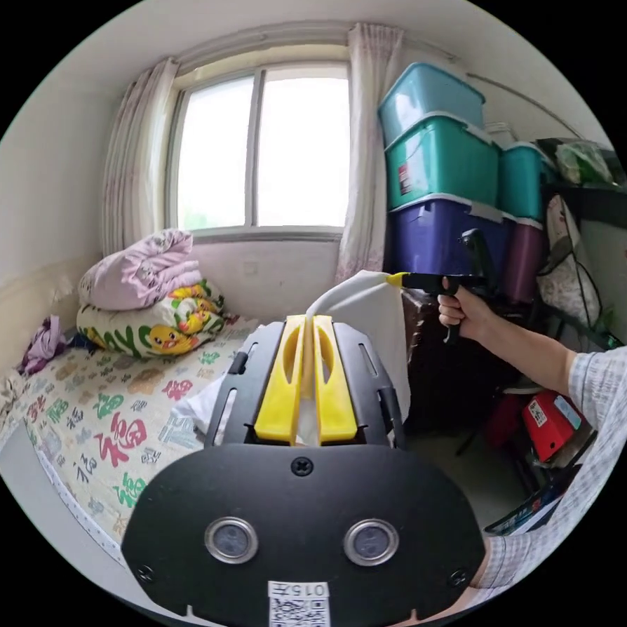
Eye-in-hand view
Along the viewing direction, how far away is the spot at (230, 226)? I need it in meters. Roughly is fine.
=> Maybe 1.24 meters.
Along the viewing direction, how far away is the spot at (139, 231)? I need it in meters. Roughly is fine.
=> Maybe 0.95 meters.
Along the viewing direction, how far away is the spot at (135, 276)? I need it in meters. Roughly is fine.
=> Maybe 0.56 meters.
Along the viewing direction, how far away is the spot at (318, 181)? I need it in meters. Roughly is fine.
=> Maybe 1.11 meters.
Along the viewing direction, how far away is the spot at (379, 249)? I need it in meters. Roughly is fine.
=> Maybe 0.88 meters.
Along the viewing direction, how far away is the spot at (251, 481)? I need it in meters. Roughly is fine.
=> Maybe 0.04 meters.
